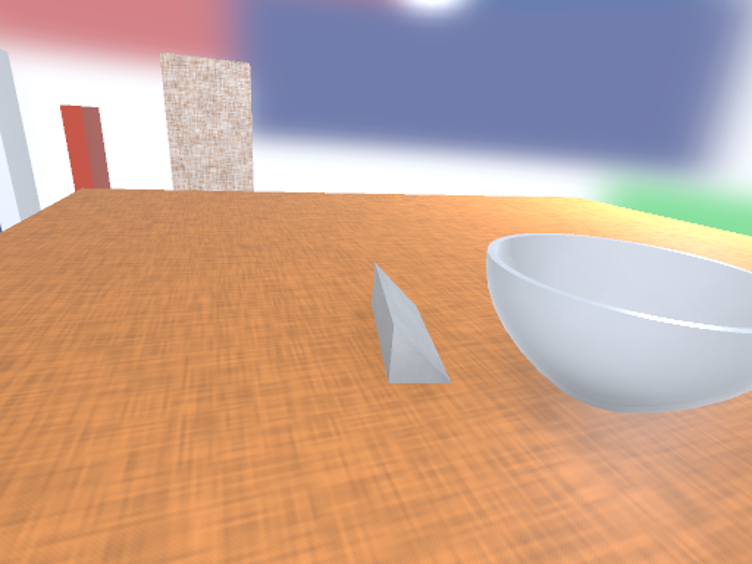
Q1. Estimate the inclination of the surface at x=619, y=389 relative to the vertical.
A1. about 37 degrees

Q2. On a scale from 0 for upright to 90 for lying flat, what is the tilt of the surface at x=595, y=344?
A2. about 15 degrees

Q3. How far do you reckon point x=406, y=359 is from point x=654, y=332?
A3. about 0.116 metres

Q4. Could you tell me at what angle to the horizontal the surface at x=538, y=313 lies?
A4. about 77 degrees

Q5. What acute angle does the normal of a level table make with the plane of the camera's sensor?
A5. about 20 degrees

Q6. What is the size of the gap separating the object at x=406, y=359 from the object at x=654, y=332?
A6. about 0.042 metres

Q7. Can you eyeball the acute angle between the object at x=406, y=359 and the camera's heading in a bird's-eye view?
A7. about 7 degrees

